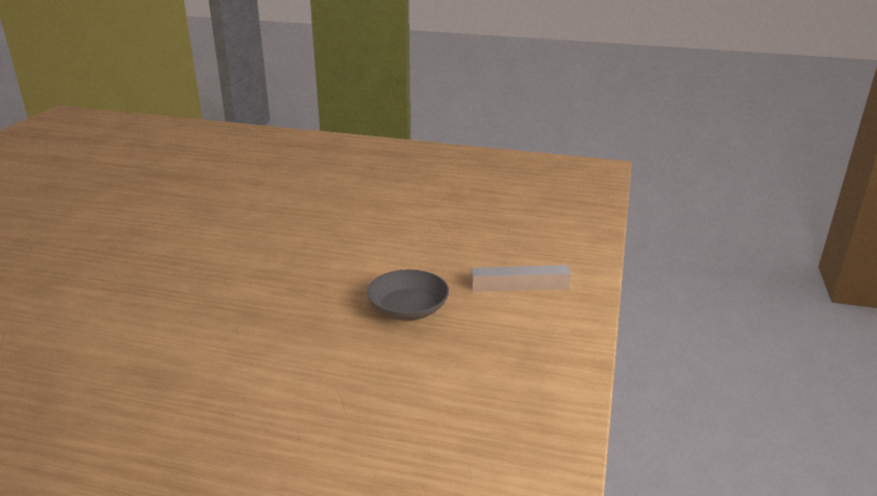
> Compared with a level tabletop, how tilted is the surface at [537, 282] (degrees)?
90
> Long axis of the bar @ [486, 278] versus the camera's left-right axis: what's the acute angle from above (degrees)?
4
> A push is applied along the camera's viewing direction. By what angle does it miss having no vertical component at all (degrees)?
29
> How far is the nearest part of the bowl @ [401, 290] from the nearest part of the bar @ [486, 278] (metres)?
0.036
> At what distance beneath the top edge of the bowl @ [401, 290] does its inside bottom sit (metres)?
0.018
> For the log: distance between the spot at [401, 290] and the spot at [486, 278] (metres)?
0.097
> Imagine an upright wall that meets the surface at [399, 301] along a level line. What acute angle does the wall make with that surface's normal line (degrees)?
0
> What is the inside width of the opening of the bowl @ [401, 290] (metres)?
0.086
